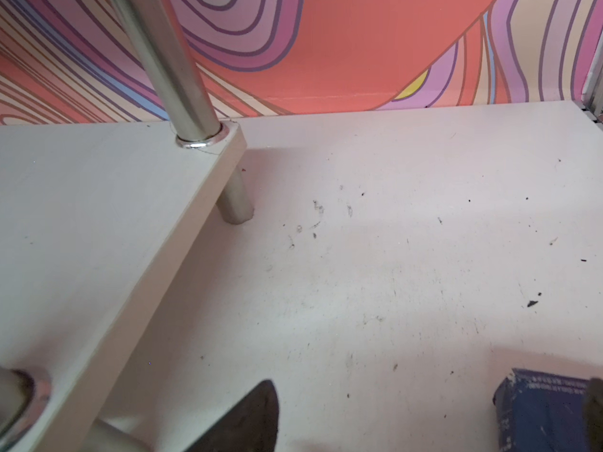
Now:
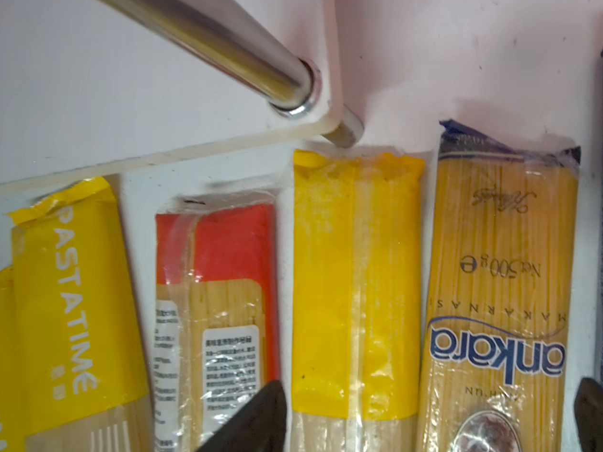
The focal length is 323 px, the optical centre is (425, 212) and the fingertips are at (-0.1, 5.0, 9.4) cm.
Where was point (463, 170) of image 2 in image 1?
out of view
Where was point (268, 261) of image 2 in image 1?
out of view
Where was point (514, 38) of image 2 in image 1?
[395, 362]
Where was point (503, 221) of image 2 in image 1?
out of view
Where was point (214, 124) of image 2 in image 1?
out of view
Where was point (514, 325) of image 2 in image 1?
out of view
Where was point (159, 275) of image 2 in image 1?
out of view
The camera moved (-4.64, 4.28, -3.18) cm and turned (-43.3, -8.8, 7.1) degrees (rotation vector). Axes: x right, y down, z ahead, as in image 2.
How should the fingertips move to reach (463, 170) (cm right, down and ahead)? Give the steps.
In image 1: out of view, so can't triangulate
Depth ≈ 19.0 cm
Right of the camera ≈ 2.3 cm
Down from the camera ≈ -2.3 cm
Offset = (right, down, depth) − fingertips = (2.3, -2.3, 19.0) − (-0.1, 5.0, 9.4) = (2.4, -7.3, 9.6) cm
Between the fingers? no
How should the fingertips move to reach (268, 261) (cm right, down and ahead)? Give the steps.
In image 1: out of view, so can't triangulate
Depth ≈ 22.1 cm
Right of the camera ≈ -10.7 cm
Down from the camera ≈ 3.2 cm
Offset = (right, down, depth) − fingertips = (-10.7, 3.2, 22.1) − (-0.1, 5.0, 9.4) = (-10.6, -1.8, 12.7) cm
Between the fingers? no
